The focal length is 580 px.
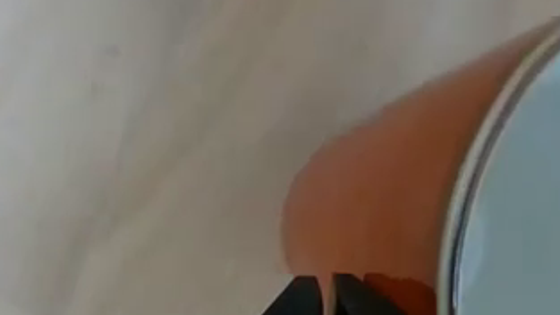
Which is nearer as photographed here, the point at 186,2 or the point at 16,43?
the point at 186,2

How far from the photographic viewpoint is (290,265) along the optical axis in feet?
0.61

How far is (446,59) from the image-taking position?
21.6cm

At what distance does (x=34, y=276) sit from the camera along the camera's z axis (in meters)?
0.21

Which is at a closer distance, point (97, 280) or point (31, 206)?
point (97, 280)

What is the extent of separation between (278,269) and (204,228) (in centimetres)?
2.9

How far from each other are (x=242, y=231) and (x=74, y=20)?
0.11 m

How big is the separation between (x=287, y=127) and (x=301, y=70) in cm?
2.0

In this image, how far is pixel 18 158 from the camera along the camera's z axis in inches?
8.50

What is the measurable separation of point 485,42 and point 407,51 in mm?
34

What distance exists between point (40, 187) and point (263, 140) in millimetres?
90

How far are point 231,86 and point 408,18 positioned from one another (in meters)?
0.07

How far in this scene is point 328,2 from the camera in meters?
0.20

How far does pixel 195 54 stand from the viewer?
0.19 meters

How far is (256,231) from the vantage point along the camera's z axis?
19.4 cm

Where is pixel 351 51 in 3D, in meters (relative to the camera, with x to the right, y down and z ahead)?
(0.025, -0.037, 0.206)

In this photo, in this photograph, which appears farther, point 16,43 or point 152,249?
point 16,43

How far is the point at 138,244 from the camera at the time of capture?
18.4 centimetres

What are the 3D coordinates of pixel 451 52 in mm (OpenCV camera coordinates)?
(63, -38, 217)

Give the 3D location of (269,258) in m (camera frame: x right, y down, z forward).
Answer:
(-0.004, 0.035, 0.195)

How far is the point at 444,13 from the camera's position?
0.22m
